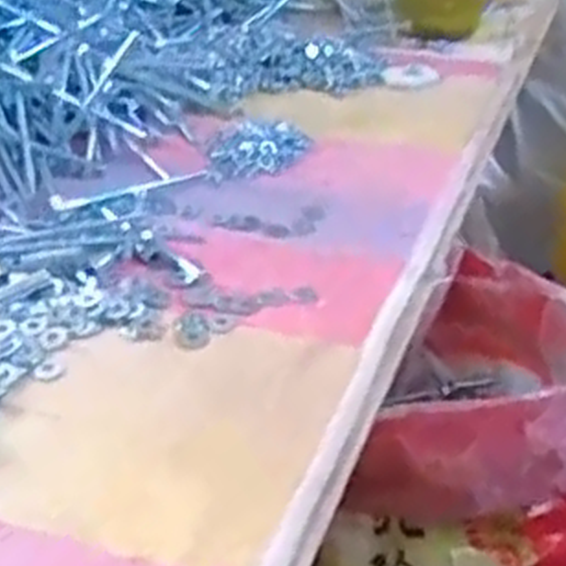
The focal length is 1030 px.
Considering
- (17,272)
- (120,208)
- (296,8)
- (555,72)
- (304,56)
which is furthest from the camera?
(555,72)

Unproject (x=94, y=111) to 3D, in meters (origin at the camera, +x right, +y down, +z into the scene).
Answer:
(-0.168, -0.153, 0.909)

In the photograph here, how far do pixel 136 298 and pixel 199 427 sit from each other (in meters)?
0.135

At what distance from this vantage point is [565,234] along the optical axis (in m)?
1.394

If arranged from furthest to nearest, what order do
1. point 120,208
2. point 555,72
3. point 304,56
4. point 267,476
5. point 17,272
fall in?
point 555,72 → point 304,56 → point 120,208 → point 17,272 → point 267,476

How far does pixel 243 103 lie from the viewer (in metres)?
0.986

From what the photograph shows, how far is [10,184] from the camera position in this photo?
0.829 m

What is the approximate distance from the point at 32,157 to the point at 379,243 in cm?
30.7

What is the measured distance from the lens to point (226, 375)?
2.103 feet

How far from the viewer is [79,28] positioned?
95.7 centimetres

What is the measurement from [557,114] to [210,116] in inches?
22.78

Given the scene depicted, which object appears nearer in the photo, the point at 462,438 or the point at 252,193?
the point at 462,438

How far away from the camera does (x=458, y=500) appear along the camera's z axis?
0.785 meters

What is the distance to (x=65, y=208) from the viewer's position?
0.798m

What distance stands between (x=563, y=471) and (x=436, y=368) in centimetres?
28.1

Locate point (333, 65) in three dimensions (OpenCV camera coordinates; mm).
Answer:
(51, -221, 1029)

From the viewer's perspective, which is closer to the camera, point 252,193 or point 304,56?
point 252,193

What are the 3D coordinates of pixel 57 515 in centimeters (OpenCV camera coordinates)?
(-11.6, 12.0, 54.3)

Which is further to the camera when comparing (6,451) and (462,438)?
(462,438)

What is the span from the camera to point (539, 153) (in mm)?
1398

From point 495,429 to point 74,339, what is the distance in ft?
1.016

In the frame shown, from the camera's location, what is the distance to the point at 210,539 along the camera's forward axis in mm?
528

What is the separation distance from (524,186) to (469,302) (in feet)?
1.667
